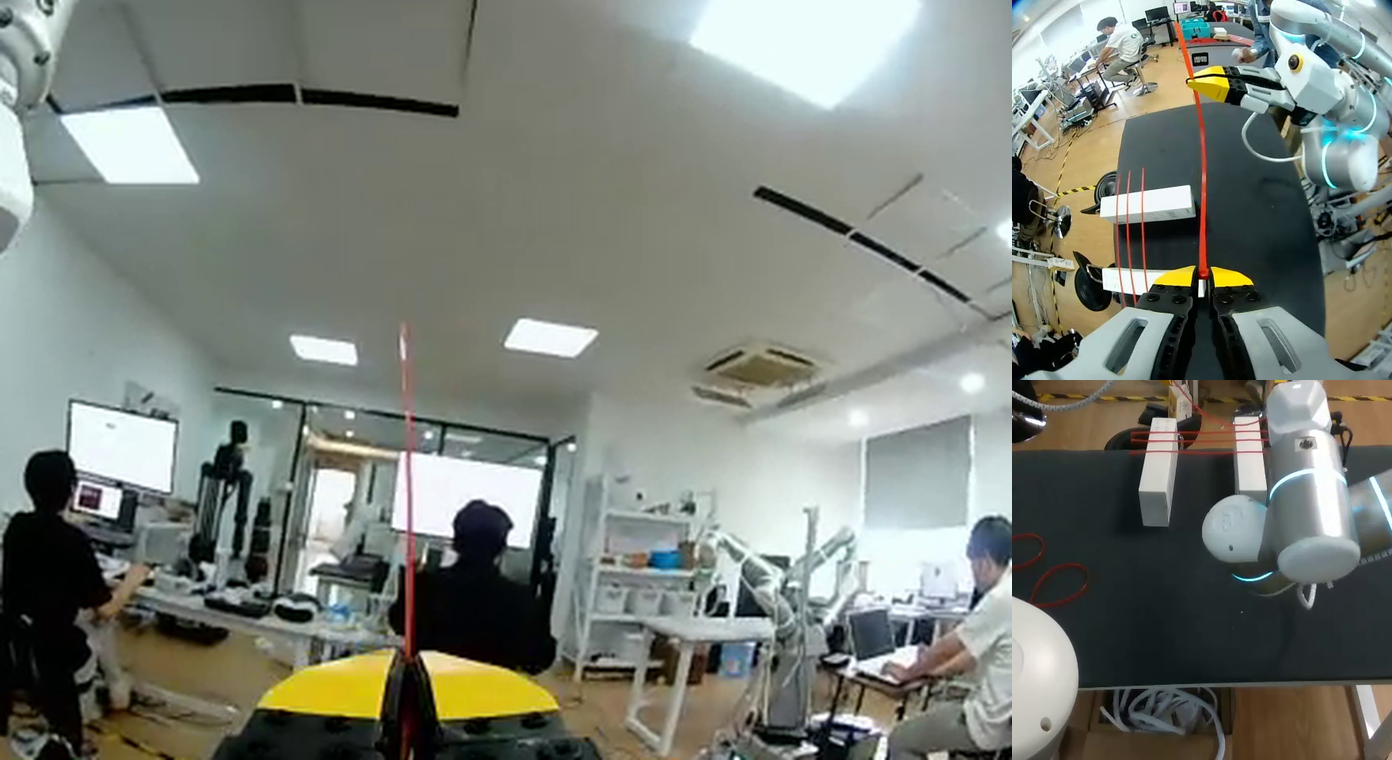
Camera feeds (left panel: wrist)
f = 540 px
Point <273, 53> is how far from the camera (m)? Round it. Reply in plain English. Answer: Maybe 1.5 m.
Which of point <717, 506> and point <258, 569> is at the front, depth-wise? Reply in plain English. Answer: I'd say point <258, 569>.
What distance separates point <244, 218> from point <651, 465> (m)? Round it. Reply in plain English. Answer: Best guess: 4.1 m.
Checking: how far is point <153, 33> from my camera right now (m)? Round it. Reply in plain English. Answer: It's roughly 1.3 m from the lens.
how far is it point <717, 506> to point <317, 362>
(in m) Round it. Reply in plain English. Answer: Around 4.2 m.
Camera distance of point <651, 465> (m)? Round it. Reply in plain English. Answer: The camera is 5.0 m from point <651, 465>.
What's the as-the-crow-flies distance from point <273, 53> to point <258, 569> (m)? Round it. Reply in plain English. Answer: It comes to 3.9 m.
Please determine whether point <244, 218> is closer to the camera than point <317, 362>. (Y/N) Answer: Y
